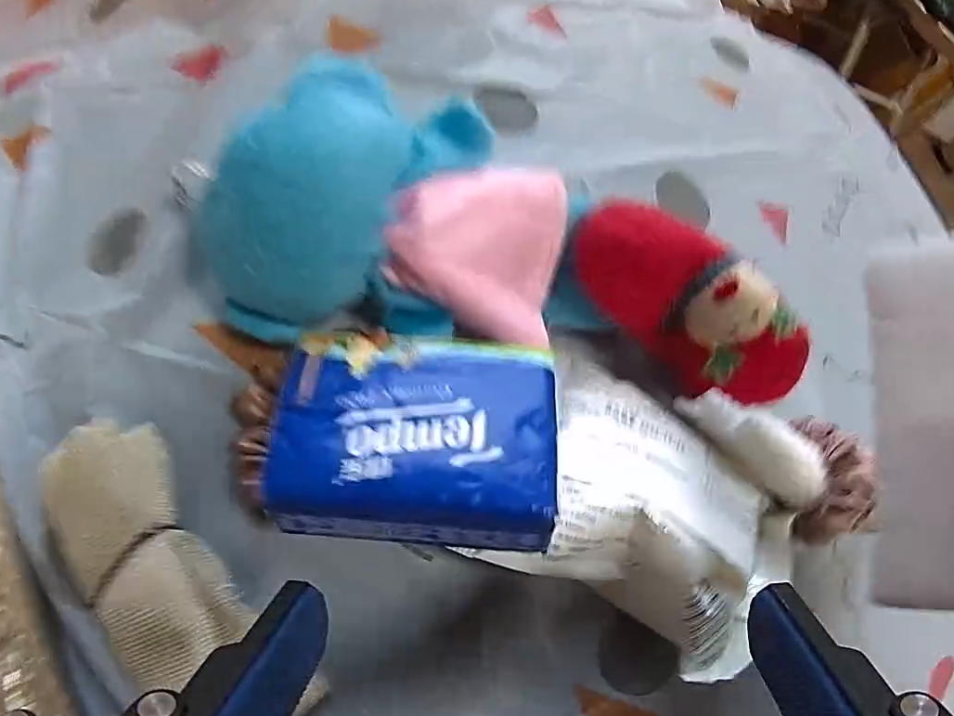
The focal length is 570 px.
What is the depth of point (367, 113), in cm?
13.8
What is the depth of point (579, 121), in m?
0.247
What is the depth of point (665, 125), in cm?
26.8
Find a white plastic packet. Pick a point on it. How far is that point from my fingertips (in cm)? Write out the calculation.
Where the fingertips would meet: at (535, 573), depth ≈ 13.1 cm
White plastic packet: at (657, 520), depth ≈ 16.5 cm
Ahead = object depth - fingertip depth = 16.5 - 13.1 = 3.4 cm
Right of the fingertips ≈ 3.6 cm
Down from the fingertips ≈ -0.6 cm
Straight-line distance = sqrt(ahead^2 + right^2 + down^2) = sqrt(3.4^2 + 3.6^2 + (-0.6)^2) = 5.0 cm
